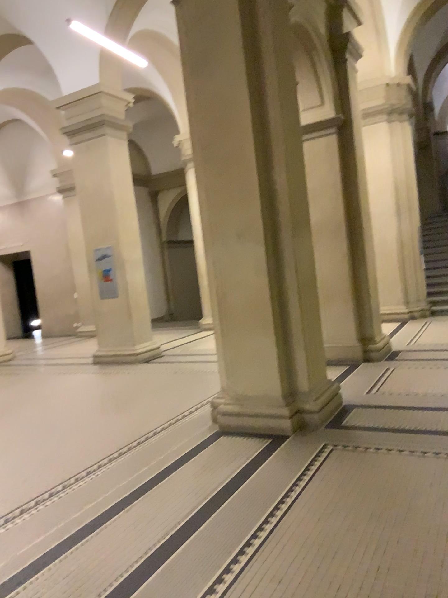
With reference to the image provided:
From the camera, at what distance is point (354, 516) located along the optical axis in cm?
275

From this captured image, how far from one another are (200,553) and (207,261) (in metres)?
2.55

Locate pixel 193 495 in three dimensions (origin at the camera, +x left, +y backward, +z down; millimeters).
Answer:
(191, -3246, 1322)

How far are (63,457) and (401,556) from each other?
2890mm

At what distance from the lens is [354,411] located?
461 centimetres

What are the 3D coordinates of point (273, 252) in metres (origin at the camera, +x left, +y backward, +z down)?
(-0.43, -4.30, -0.35)

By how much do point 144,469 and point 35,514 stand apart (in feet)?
2.74

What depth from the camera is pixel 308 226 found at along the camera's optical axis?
4629 millimetres

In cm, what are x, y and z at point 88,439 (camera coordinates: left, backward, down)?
(125, -465, 137)

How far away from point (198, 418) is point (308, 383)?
121 centimetres

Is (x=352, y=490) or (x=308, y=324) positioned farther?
(x=308, y=324)

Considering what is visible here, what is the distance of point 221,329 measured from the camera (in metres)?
4.53

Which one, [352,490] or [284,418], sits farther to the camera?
[284,418]

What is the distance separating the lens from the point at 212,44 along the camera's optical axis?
14.0ft

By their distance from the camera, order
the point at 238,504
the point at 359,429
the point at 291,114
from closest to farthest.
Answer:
the point at 238,504 < the point at 359,429 < the point at 291,114

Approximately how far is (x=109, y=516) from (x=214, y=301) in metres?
2.06

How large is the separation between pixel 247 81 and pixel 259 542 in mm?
3493

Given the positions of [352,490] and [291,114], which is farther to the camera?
[291,114]

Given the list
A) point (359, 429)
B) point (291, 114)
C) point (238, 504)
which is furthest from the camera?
point (291, 114)

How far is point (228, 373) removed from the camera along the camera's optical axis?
14.9ft

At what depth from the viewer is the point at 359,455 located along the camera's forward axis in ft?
11.8

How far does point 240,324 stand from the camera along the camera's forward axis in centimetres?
442

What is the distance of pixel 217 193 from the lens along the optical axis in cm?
439
